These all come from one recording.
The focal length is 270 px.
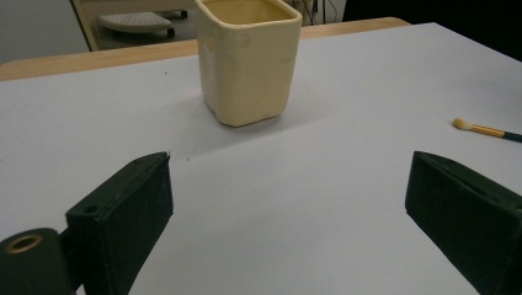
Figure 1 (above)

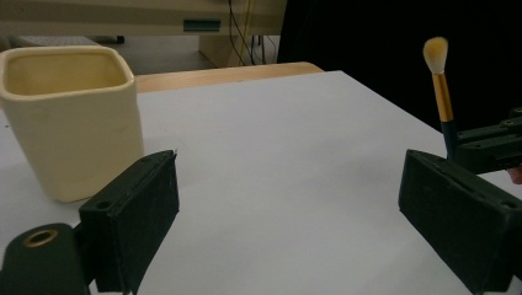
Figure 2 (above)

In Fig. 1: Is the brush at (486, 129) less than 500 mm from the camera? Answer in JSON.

{"answer": true}

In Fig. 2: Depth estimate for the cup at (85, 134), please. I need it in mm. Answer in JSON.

{"answer_mm": 199}

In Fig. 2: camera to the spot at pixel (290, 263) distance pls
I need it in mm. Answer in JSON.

{"answer_mm": 232}

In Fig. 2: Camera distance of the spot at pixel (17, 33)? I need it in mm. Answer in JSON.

{"answer_mm": 1046}

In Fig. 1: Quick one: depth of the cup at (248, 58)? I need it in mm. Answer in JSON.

{"answer_mm": 228}

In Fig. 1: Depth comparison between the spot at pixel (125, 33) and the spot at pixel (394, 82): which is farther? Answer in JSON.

{"answer": "spot at pixel (125, 33)"}

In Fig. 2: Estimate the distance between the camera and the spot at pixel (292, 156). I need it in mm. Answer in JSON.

{"answer_mm": 347}

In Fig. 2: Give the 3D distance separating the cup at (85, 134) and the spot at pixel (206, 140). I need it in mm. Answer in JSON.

{"answer_mm": 153}

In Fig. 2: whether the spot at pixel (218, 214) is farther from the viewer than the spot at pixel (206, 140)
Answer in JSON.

{"answer": false}

